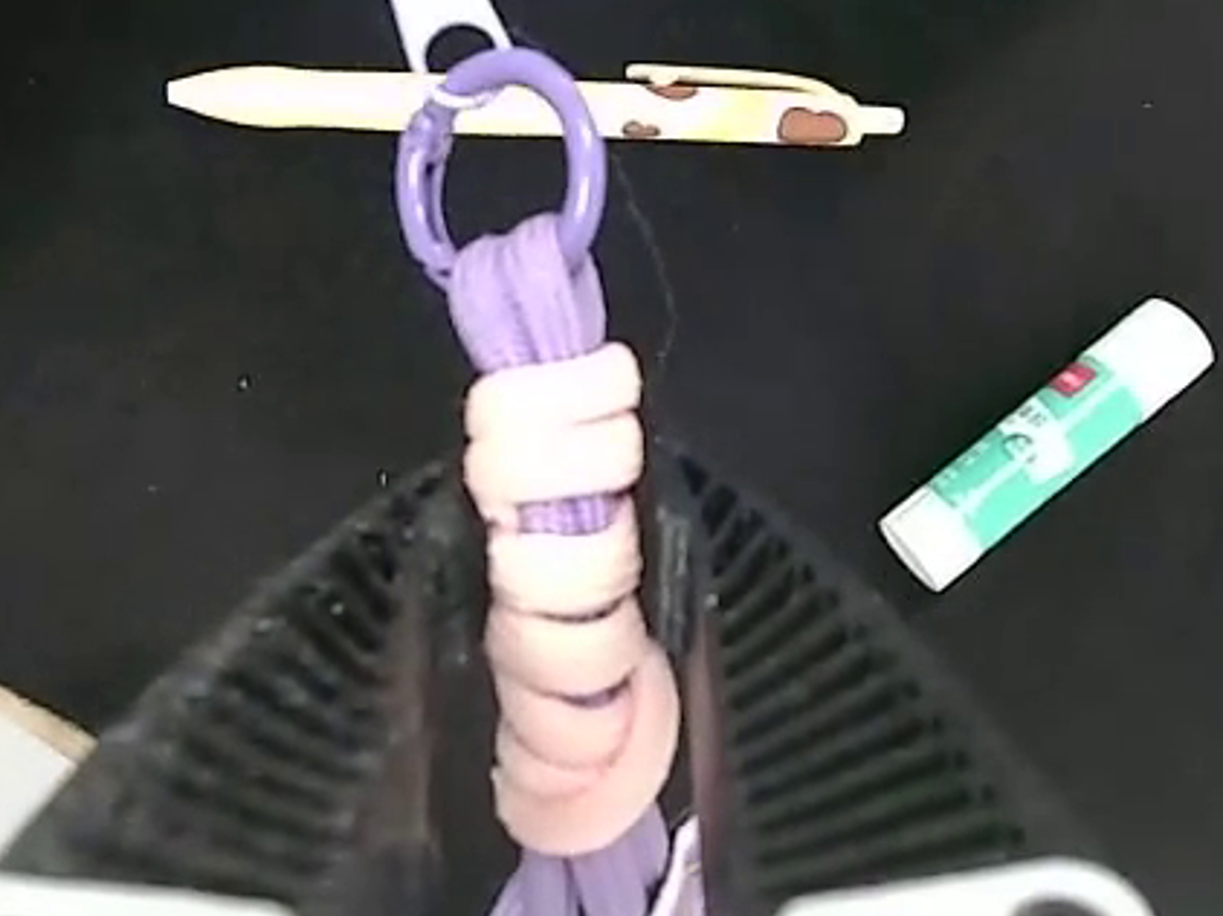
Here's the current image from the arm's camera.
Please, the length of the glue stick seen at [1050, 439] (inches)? 3.5
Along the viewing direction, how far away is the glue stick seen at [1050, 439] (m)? 0.300
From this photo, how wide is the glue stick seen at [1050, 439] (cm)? 2.1
